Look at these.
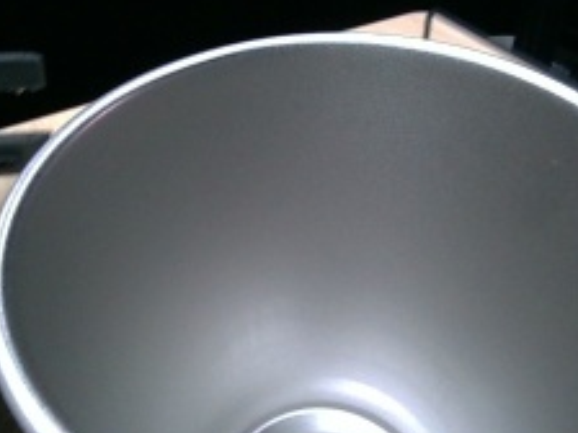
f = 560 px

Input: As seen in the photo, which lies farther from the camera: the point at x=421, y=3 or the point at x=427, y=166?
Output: the point at x=421, y=3
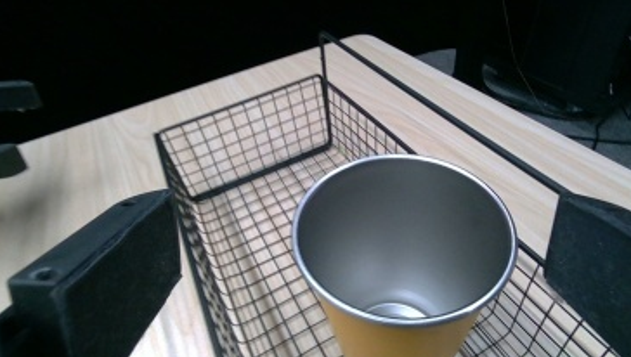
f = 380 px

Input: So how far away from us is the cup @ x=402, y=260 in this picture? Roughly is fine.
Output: 22 centimetres
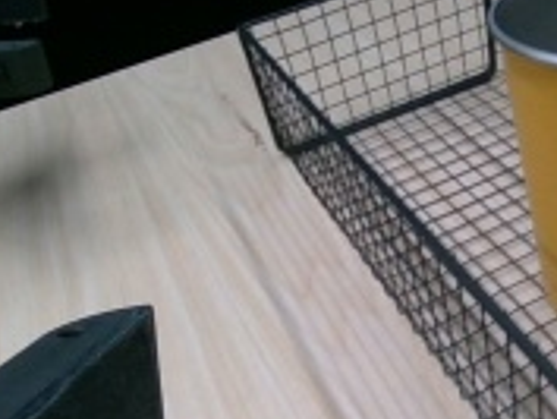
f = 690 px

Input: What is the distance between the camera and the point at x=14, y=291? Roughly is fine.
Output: 37 centimetres
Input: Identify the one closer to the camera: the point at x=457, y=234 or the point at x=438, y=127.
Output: the point at x=457, y=234
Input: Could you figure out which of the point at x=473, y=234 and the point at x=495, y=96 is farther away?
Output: the point at x=495, y=96
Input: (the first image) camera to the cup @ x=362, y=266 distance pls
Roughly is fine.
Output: 10 centimetres
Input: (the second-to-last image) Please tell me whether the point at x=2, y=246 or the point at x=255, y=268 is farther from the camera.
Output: the point at x=2, y=246
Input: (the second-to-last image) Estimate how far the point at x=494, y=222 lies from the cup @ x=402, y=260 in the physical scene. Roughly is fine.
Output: 8 centimetres
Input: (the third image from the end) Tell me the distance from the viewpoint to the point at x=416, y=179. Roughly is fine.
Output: 9 centimetres
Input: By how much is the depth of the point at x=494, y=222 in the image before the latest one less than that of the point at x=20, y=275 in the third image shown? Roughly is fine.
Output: 23 centimetres
